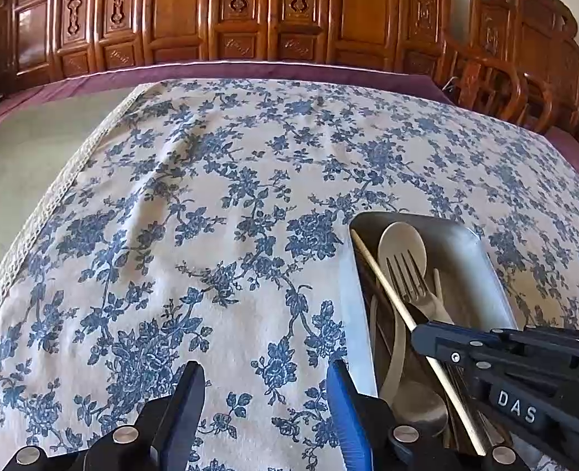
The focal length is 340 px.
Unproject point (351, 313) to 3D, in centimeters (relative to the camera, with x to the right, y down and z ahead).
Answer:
(4.4, 5.4, 23.2)

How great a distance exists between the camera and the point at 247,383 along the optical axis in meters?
0.217

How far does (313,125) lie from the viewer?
503 millimetres

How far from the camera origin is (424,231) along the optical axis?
0.938 ft

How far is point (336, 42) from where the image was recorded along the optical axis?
1.157 metres

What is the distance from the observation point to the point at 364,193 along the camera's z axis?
0.385 metres

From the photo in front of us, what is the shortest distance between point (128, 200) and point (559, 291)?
0.510 meters

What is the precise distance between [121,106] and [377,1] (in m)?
1.068

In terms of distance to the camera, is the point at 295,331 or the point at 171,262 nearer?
the point at 295,331

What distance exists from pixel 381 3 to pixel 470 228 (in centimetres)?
114.9

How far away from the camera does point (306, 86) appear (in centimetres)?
63.8

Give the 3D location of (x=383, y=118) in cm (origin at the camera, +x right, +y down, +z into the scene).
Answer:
(16.4, -20.6, 55.6)

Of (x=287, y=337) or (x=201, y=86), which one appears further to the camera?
(x=201, y=86)

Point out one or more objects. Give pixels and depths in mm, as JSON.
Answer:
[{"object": "tablecloth", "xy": [212, 218], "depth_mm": 334}]

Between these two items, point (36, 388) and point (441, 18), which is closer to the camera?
point (36, 388)

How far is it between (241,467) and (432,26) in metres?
1.491

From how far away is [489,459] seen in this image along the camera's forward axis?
6.0 centimetres

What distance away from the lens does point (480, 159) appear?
1.647ft
